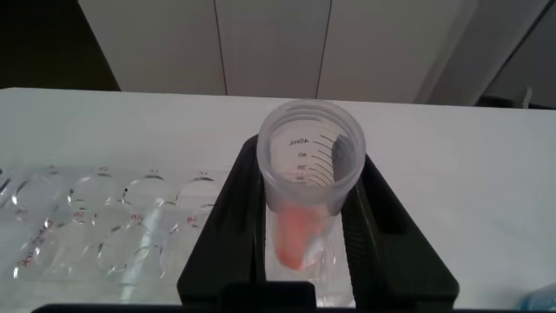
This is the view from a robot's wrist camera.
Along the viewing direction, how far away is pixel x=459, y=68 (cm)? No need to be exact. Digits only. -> 98
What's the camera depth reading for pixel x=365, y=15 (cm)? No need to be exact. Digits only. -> 86
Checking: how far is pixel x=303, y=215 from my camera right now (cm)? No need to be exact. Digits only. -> 10
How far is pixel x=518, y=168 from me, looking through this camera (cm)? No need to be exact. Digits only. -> 29
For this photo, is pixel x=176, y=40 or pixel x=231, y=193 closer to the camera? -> pixel x=231, y=193
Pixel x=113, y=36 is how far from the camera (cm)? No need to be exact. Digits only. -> 93
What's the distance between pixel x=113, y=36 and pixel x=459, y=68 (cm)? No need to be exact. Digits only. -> 119
